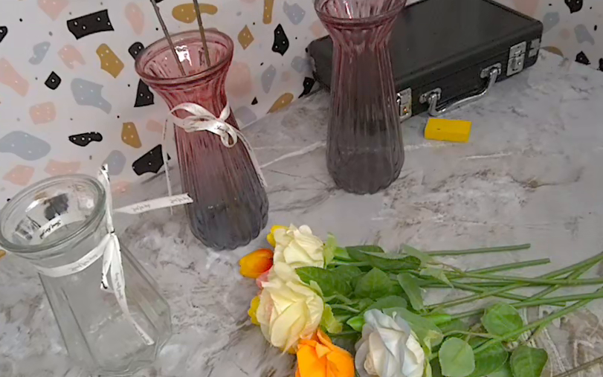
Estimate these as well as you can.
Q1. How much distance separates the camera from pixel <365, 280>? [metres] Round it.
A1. 0.48 m

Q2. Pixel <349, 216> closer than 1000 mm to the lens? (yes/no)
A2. yes

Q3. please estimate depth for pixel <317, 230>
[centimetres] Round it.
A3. 62 cm

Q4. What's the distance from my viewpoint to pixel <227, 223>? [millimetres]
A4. 572 mm

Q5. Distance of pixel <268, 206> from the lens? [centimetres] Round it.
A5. 63 cm

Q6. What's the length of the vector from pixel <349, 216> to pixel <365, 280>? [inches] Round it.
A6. 6 in

